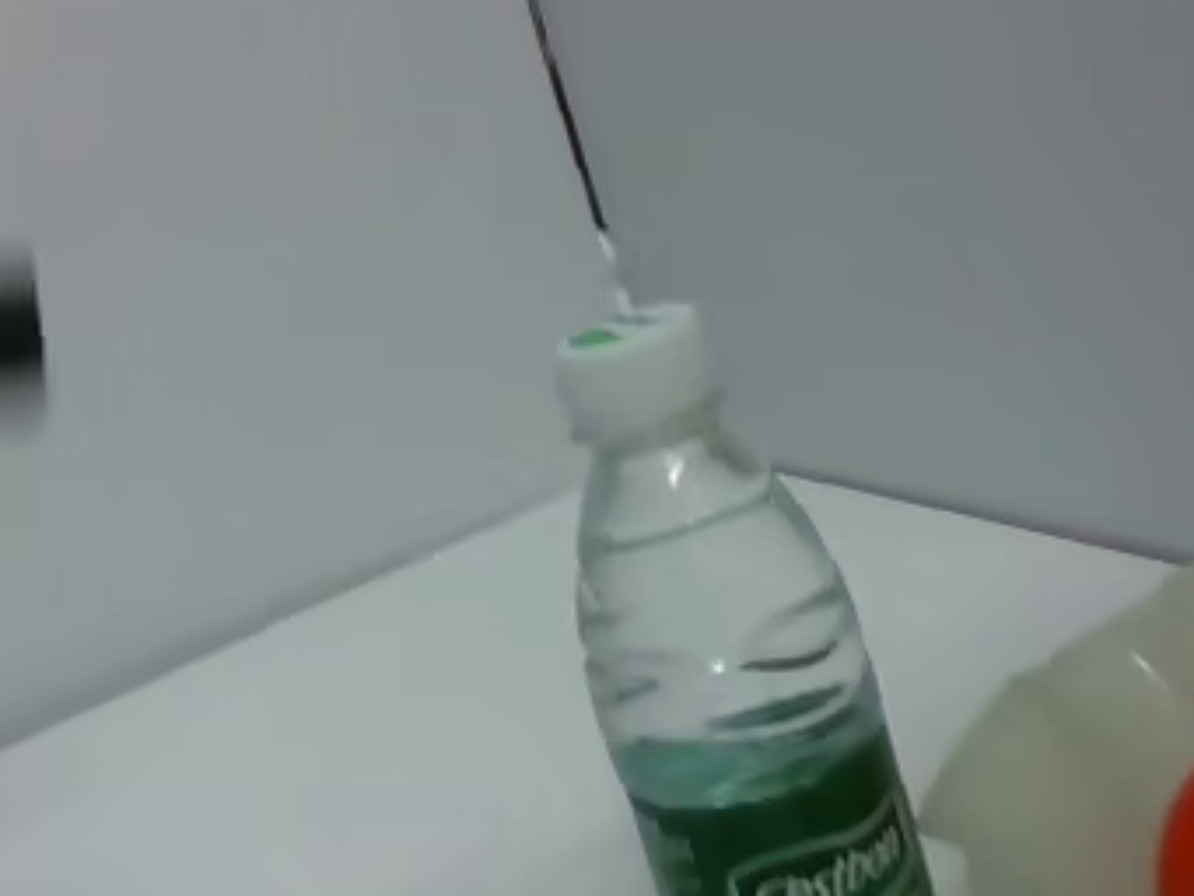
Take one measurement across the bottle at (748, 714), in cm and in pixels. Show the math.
True size ≈ 5.8 cm
Opposite edges: (614, 756), (875, 675)
Size in pixels = sqrt((875 - 614)^2 + (756 - 675)^2) = 273 px
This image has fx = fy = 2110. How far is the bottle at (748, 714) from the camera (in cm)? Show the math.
Depth = focal length * true size / size in pixels = 2110 * 5.8 / 273 = 44.8 cm
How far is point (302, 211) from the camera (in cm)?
90.3
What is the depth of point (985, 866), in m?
0.45
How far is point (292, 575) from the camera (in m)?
0.93
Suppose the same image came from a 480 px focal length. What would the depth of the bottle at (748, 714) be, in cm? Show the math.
Depth = focal length * true size / size in pixels = 480 * 5.8 / 273 = 10.2 cm
